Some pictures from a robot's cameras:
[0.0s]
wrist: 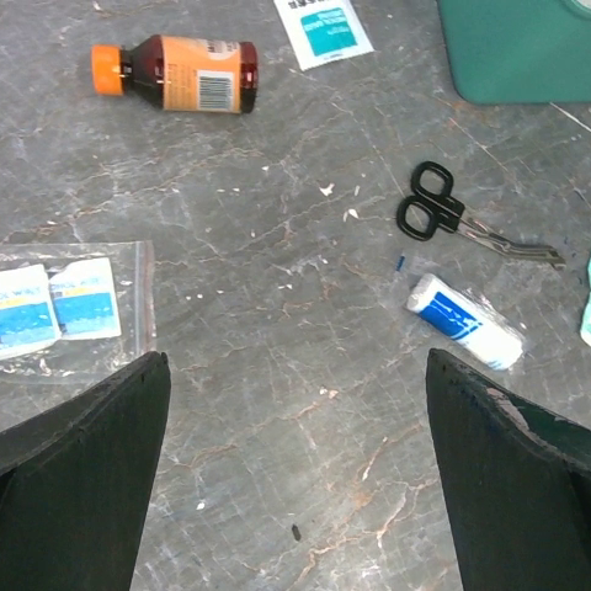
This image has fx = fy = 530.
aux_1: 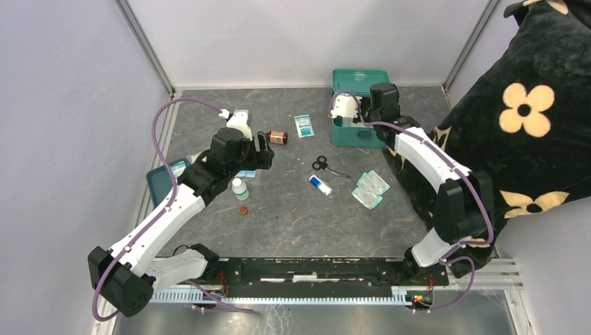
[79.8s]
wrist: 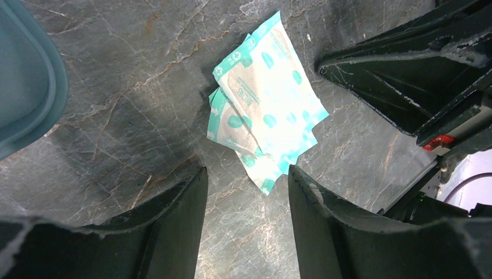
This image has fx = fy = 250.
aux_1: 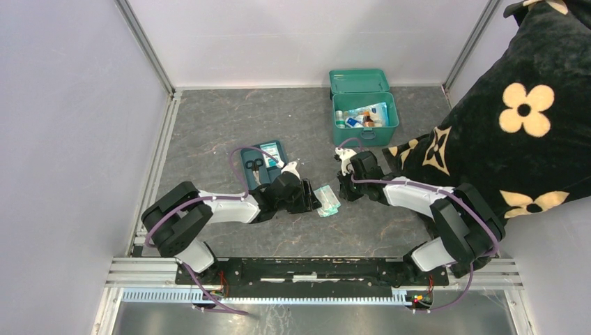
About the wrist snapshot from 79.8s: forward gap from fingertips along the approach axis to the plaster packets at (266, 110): 4 centimeters
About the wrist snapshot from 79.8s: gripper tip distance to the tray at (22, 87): 11 centimeters
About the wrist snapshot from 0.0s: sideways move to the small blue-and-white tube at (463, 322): 11 centimeters to the right
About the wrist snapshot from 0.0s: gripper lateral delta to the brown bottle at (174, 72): 7 centimeters to the left
